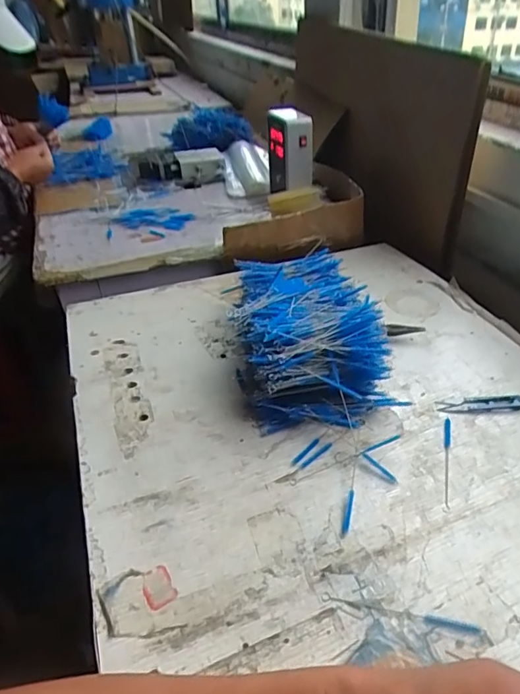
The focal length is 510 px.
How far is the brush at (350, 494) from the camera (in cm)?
49.8
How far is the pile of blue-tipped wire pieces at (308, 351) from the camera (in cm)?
67.0
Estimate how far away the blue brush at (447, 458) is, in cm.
53.8
